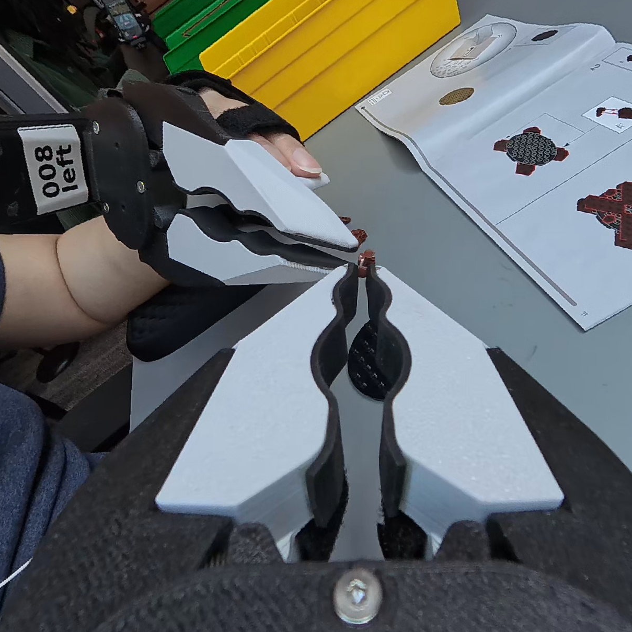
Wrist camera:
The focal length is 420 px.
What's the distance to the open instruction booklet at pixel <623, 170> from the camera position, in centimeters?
Around 22.5 centimeters.
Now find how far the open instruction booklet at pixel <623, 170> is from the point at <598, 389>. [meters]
Around 0.142 meters.
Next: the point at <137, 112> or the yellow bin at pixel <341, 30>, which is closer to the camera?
The point at <137, 112> is nearer.
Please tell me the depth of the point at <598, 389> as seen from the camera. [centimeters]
It's about 17.2 centimeters away.
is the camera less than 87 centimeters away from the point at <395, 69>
Yes.
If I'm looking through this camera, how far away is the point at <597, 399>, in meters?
The point at <597, 399> sits about 0.171 meters away.
